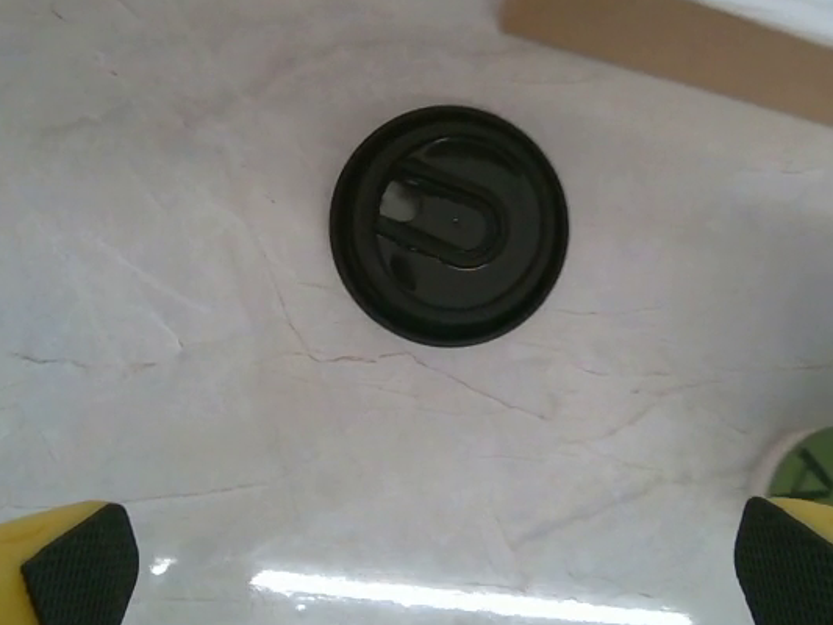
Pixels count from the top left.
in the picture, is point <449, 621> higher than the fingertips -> no
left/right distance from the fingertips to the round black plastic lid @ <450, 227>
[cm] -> right: 0.7 centimetres
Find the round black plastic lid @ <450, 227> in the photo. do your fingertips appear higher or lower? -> lower
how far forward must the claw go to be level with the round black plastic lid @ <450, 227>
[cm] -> approximately 14.9 centimetres
